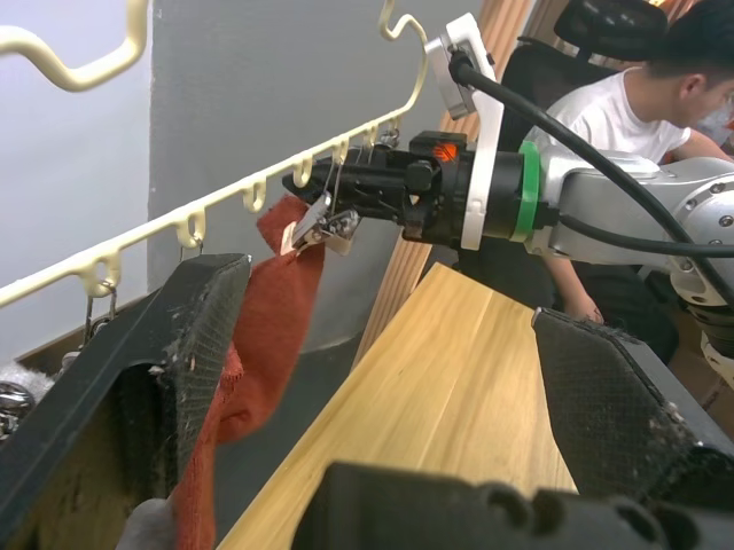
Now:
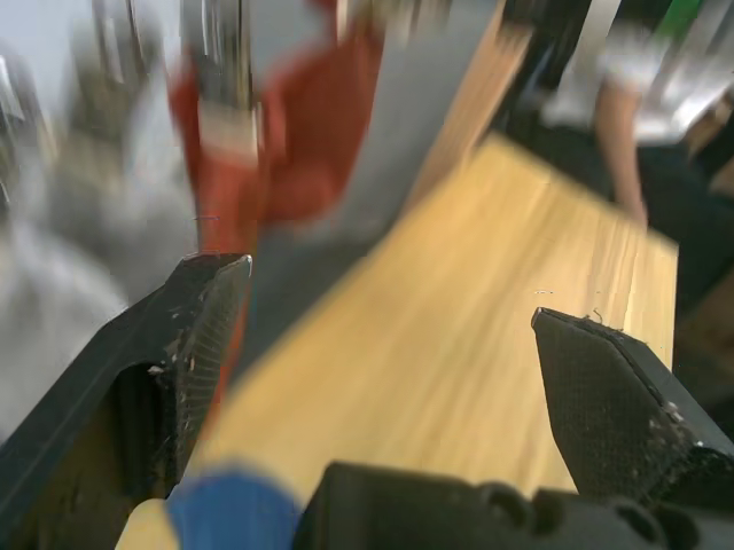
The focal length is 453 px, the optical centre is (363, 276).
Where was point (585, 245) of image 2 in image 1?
hidden
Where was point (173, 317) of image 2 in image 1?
on the gripper
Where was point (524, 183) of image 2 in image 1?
[494, 308]
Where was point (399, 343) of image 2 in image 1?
hidden
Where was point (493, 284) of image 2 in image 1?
[476, 413]
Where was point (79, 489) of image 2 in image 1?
on the gripper
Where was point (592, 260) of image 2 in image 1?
hidden
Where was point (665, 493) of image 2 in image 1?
on the gripper
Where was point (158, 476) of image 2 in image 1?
on the gripper
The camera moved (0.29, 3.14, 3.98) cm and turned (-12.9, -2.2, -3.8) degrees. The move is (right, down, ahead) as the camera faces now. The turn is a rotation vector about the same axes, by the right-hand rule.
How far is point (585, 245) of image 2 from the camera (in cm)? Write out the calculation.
Match in image 1: hidden, so can't triangulate
Depth by eye ≈ 45.3 cm
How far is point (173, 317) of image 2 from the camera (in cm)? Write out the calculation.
Match in image 1: it moves with the camera, so can't triangulate
Depth by eye ≈ 6.8 cm
